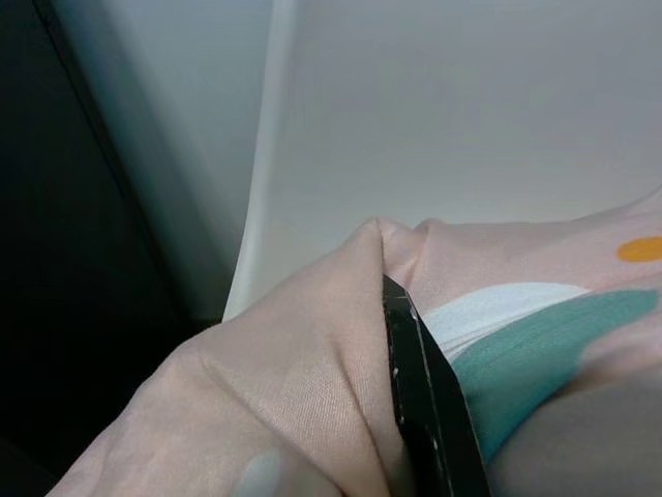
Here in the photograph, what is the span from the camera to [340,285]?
0.318 feet

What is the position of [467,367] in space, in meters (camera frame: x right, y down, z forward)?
(0.029, 0.026, 0.090)

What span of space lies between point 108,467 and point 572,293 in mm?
110

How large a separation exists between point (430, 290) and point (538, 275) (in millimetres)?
27

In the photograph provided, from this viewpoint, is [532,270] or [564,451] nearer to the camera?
[564,451]

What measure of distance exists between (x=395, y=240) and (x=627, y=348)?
6.2cm

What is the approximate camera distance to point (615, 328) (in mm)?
80

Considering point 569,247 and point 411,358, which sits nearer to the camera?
point 411,358

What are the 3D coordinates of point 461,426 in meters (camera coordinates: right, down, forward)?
(0.020, 0.029, 0.067)

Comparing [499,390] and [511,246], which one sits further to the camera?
[511,246]

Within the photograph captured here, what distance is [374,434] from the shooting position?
71mm

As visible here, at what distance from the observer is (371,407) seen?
7.2 cm

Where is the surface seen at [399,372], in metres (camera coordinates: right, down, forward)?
(0.012, 0.022, 0.074)

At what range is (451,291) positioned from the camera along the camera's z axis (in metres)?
0.11

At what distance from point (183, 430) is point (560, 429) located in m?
0.07

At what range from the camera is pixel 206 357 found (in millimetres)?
95

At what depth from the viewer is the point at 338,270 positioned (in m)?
0.10

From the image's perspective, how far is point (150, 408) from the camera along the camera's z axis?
0.09 metres

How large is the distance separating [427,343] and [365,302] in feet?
0.05

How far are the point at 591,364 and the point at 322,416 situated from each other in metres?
0.05

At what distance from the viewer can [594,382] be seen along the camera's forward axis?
0.07m
